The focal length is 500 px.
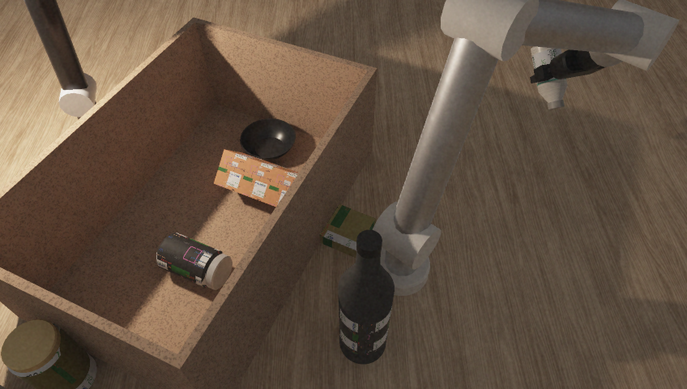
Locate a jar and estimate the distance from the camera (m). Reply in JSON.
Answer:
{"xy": [47, 357], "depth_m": 0.672}

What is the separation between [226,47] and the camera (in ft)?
3.359

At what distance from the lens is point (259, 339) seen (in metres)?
0.804

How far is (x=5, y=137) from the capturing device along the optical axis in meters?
1.119

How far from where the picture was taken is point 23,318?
0.846m

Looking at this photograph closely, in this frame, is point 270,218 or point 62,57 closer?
point 270,218

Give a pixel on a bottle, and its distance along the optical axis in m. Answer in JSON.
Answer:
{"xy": [365, 302], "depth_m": 0.647}

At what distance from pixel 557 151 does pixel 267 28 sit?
810 millimetres

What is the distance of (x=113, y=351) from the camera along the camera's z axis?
0.688 meters

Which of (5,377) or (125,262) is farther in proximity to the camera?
(125,262)

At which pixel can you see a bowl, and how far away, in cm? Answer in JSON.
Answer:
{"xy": [267, 138], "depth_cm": 110.3}

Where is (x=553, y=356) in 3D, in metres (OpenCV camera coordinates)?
(0.337, 0.260, 0.808)

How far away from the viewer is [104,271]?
2.969 feet

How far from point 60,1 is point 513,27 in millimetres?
1406

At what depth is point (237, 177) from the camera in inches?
37.22

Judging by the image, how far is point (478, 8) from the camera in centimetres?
56.4

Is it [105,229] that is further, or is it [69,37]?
[105,229]

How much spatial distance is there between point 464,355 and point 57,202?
0.712 metres

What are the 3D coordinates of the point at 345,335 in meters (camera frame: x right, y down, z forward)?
(0.003, 0.209, 0.744)

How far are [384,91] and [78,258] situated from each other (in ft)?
2.445
